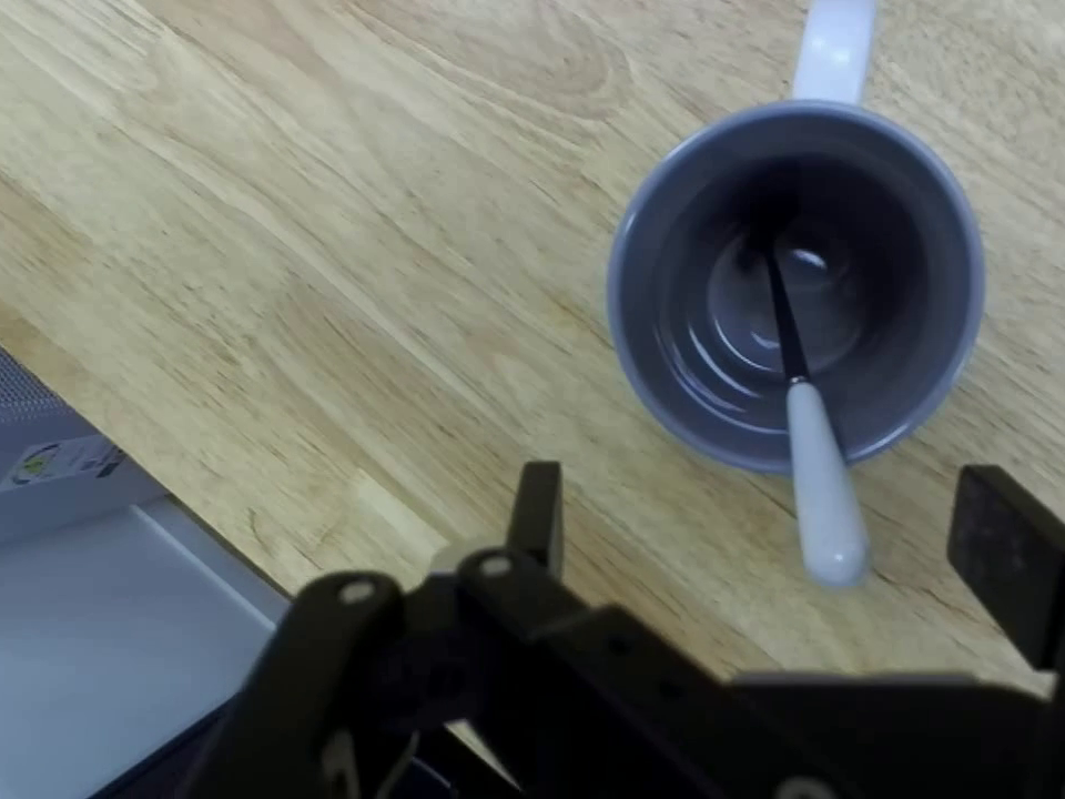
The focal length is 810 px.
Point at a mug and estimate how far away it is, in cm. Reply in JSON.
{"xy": [896, 366], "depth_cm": 20.9}
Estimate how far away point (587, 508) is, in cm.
33.4
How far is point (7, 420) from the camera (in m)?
0.739
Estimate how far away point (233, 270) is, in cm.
35.5
